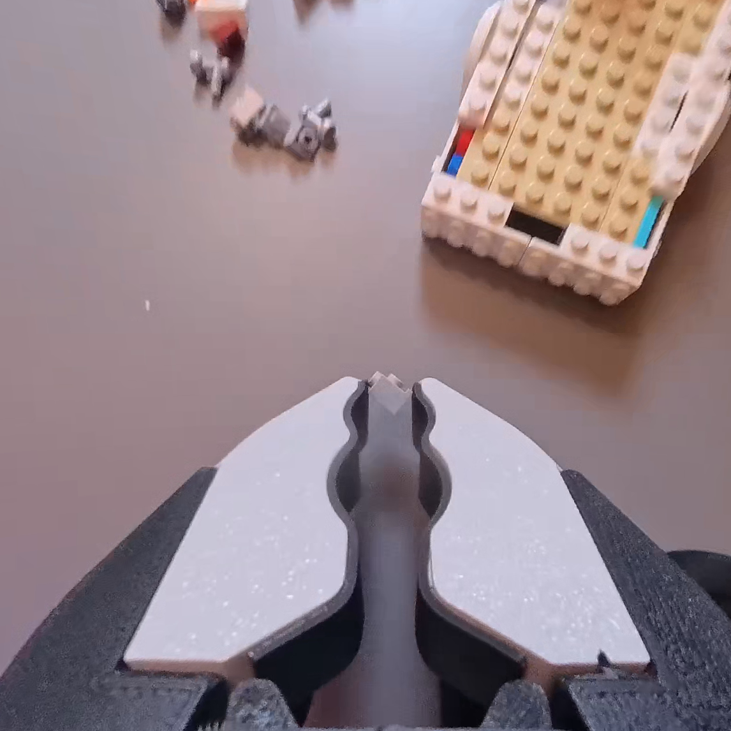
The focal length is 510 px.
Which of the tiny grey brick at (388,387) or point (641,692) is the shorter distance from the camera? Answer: point (641,692)
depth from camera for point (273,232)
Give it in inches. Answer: ~6.8 inches
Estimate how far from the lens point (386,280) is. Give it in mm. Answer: ~166 millimeters
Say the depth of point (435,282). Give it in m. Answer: ~0.164 meters
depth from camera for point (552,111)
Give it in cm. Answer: ~15.0 centimeters
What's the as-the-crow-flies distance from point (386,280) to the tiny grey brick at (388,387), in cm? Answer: ~3.9 centimeters
